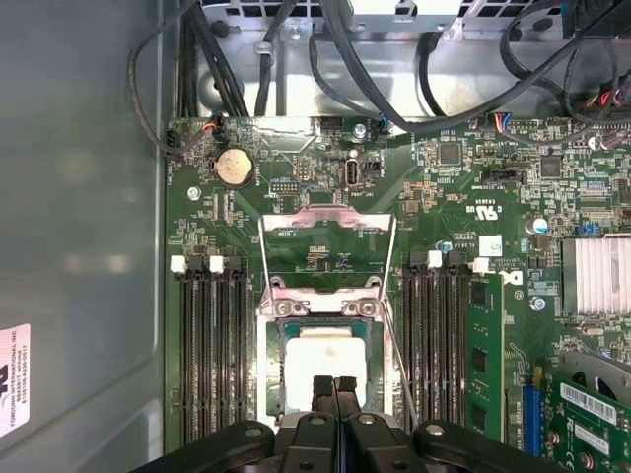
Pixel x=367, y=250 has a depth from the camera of 0.221m.
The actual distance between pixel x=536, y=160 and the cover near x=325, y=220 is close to 0.126m.
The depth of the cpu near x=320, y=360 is 0.211m.
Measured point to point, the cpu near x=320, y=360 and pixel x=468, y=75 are 0.191m apart.
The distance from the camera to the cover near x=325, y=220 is 0.221m.
